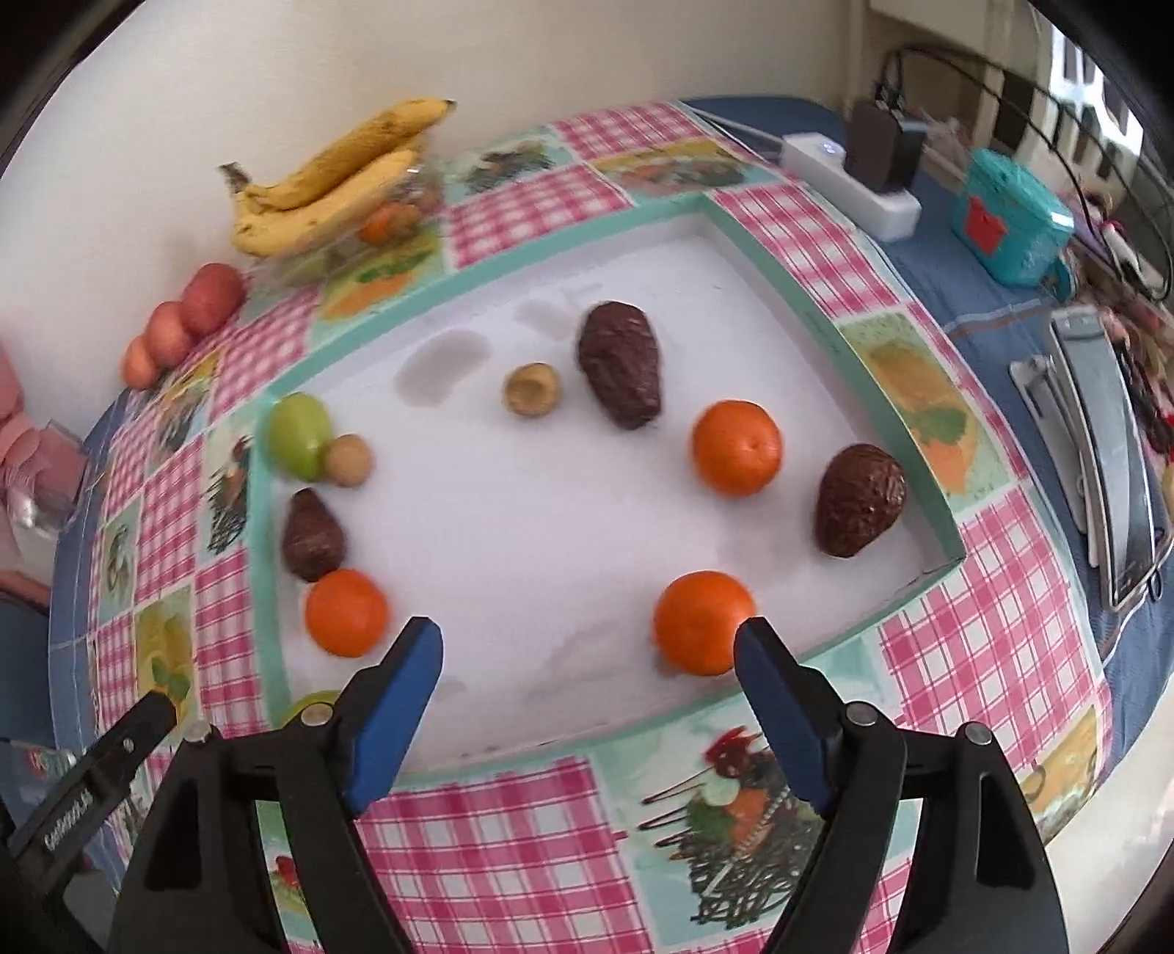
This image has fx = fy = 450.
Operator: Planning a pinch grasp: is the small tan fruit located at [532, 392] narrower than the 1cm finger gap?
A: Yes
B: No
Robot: B
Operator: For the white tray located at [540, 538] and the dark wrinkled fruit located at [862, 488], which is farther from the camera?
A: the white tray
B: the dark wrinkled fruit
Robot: A
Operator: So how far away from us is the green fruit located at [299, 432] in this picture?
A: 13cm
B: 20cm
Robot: B
